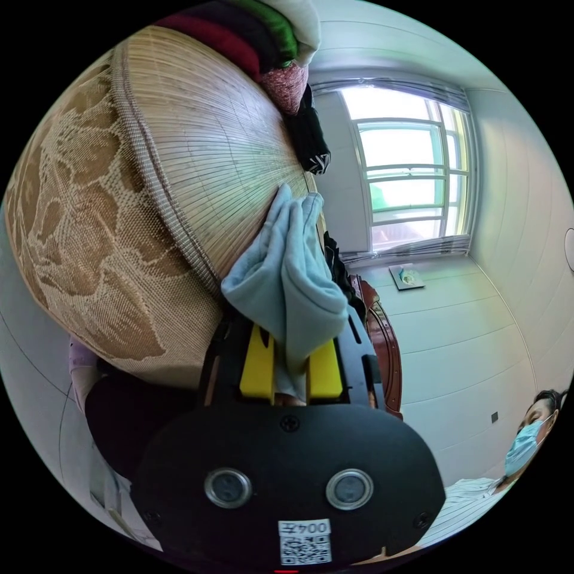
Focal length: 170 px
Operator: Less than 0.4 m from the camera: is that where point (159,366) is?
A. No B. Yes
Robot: B. Yes
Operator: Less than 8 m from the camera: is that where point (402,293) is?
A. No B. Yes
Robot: B. Yes
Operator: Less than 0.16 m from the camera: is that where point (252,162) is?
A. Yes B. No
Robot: B. No
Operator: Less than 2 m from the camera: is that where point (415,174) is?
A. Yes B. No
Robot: B. No
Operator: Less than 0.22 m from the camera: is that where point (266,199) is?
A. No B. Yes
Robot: A. No
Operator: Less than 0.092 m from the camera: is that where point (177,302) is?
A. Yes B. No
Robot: B. No
